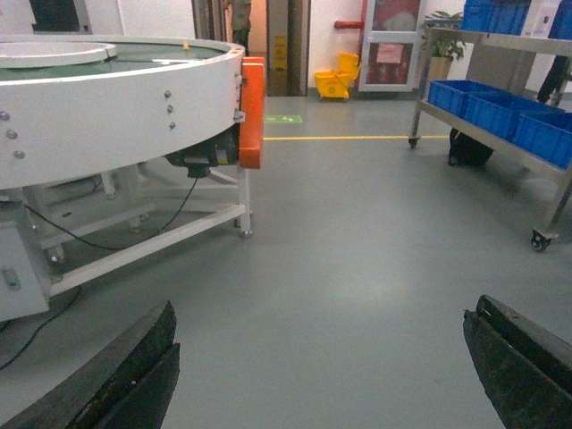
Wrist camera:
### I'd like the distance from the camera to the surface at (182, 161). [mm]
1442mm

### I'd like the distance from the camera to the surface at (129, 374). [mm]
79mm

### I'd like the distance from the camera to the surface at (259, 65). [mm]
1380mm

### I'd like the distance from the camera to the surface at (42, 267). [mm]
1144mm

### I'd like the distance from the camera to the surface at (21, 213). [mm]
1047mm

